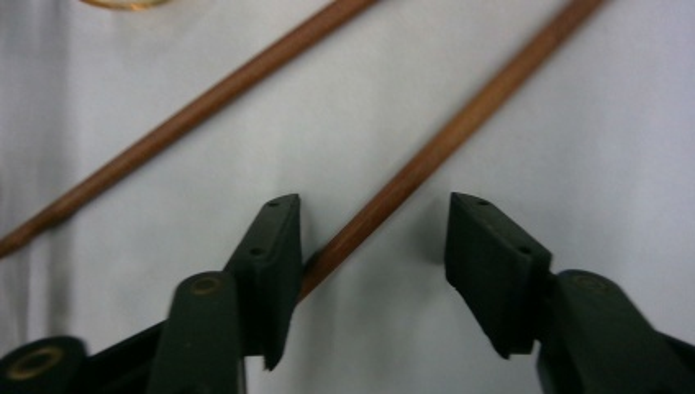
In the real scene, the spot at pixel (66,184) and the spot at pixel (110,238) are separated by 2.1 cm, point to point.
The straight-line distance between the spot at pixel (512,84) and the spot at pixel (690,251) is 7.5 cm.
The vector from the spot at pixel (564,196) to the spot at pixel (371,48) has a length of 7.3 cm.
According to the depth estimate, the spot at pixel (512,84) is 10.4 cm from the camera.
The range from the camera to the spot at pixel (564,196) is 10.6 cm.
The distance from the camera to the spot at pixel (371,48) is 10.4 cm.
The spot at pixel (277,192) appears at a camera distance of 10.7 cm.
